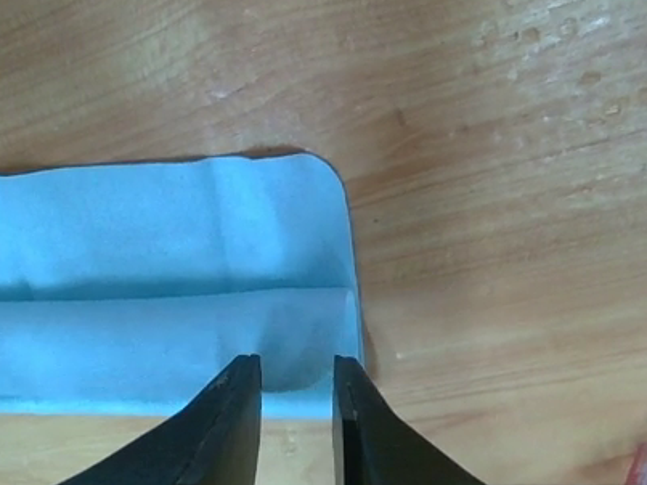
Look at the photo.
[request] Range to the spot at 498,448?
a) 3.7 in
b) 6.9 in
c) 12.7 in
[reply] b
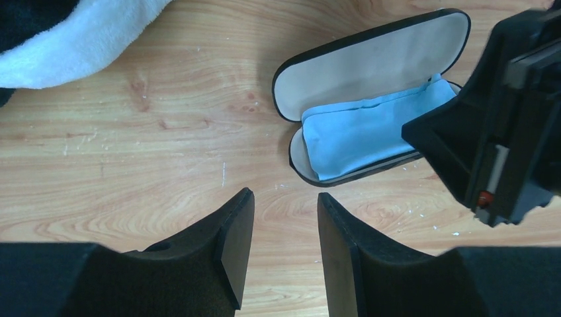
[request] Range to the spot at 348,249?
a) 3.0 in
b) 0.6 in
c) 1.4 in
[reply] a
